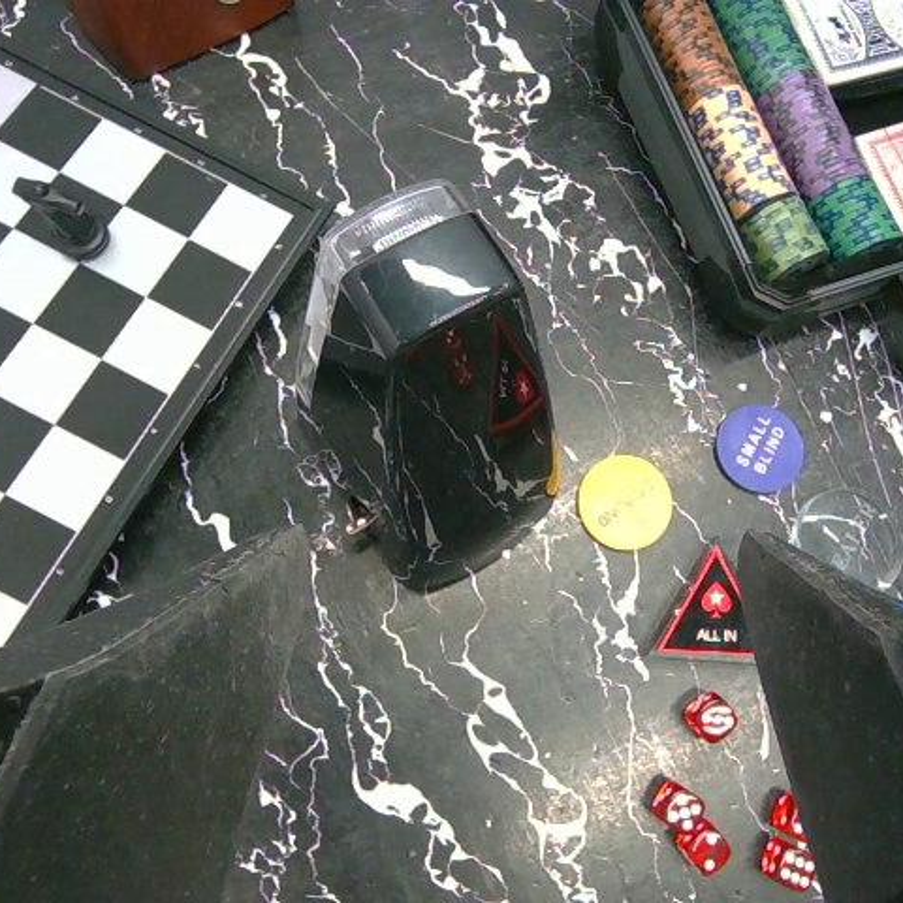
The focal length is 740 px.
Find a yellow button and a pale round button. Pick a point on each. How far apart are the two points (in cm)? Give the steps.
Yellow button: at (625, 501), depth: about 37.0 cm
Pale round button: at (847, 537), depth: about 37.8 cm
Offset in the image plane: about 11.7 cm
Depth offset = 37.8 - 37.0 = 0.8 cm
Total distance = sqrt(offset in the image plane^2 + depth offset^2) = sqrt(11.7^2 + 0.8^2) = 11.7 cm
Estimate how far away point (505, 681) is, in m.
0.35
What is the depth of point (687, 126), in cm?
36.9
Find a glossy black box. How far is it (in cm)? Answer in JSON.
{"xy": [437, 386], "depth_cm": 19.4}
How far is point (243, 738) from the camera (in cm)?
9.0
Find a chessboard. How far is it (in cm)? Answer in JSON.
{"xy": [57, 320], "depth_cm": 33.7}
